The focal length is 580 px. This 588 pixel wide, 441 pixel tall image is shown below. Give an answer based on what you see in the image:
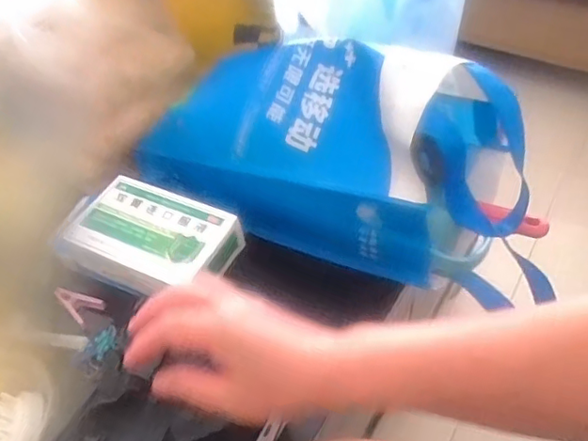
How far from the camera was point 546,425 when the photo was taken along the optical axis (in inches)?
12.34

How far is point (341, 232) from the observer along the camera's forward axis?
0.523 metres

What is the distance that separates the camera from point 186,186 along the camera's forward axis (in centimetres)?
62.4

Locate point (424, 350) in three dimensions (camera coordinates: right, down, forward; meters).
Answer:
(0.074, 0.074, 0.327)

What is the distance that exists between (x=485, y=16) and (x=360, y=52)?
948 millimetres

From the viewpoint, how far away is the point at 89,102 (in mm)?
595

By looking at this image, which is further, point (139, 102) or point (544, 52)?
point (544, 52)

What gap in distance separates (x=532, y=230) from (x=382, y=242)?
0.156 metres

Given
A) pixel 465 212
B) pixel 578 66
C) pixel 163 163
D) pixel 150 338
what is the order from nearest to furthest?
pixel 150 338 → pixel 465 212 → pixel 163 163 → pixel 578 66

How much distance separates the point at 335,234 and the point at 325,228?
0.035 ft

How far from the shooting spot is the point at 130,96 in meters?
0.616

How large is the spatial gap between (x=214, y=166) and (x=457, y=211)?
23.6cm

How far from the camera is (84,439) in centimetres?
39.6

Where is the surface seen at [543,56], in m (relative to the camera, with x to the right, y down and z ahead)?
(0.586, -0.385, 1.350)

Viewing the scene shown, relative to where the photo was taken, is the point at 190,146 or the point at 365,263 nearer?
the point at 365,263

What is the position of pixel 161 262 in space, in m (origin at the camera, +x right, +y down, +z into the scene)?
(-0.112, 0.036, 0.486)

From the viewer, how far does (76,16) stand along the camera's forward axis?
22.97 inches

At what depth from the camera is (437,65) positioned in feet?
1.581

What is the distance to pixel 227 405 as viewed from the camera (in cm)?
34.0

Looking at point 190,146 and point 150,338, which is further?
point 190,146

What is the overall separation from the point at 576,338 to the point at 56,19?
0.551m

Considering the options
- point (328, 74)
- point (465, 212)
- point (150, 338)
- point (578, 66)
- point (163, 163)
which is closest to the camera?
point (150, 338)

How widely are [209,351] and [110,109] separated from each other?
1.168ft
